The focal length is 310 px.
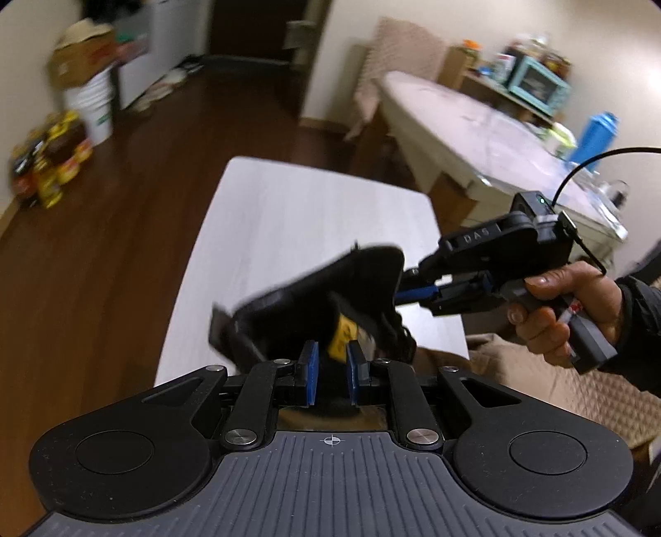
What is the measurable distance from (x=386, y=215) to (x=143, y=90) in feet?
8.08

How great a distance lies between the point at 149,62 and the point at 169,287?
6.601 ft

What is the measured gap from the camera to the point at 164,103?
6.488 ft

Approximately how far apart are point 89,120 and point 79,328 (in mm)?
1376

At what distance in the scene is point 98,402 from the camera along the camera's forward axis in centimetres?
77.0

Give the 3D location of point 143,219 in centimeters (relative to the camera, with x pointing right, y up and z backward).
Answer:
(-88.6, 24.2, -126.8)

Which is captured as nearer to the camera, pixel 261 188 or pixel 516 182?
pixel 261 188

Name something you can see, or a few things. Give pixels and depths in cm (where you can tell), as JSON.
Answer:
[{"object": "yellow label", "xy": [342, 337]}, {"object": "dining table", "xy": [474, 123], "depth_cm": 87.1}, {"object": "blue flask", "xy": [595, 136]}, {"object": "beige quilted cushion", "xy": [578, 392], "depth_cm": 73.1}, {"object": "white bucket", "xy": [93, 108], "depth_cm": 131.1}]

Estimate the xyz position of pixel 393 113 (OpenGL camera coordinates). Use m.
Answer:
(0.173, 0.437, -0.775)

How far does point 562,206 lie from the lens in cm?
74.2

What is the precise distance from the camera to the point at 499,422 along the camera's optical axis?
2.38 inches

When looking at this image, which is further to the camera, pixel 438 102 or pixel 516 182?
pixel 438 102

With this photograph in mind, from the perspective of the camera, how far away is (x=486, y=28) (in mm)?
1402

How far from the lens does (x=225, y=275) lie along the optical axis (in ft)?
1.29

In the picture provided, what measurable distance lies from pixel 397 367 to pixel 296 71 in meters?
3.62

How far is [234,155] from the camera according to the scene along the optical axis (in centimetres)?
170.5

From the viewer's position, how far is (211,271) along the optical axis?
1.281 feet

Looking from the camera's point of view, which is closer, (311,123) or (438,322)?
(438,322)
